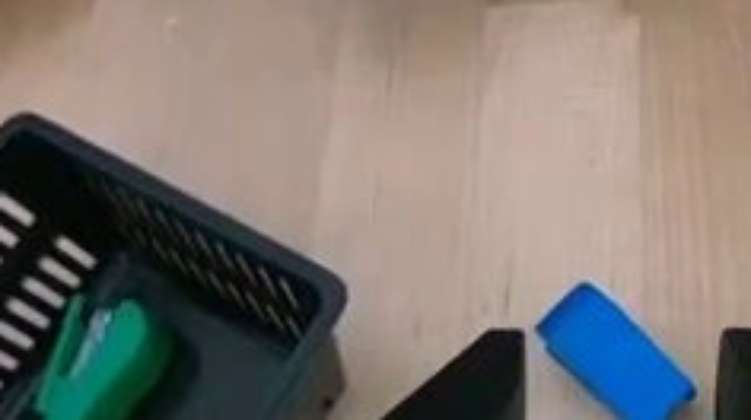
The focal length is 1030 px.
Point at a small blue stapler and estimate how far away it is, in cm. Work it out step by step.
Pixel: (615, 364)
Edges: (556, 302), (673, 419)
Size in pixels = sqrt((673 - 556)^2 + (419 - 302)^2) = 165 px
Physical size: about 3.9 cm
Depth = focal length * physical size / size in pixels = 1030 * 3.9 / 165 = 24.3 cm
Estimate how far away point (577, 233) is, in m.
0.28
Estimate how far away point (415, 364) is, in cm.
27.5
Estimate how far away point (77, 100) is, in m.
0.34
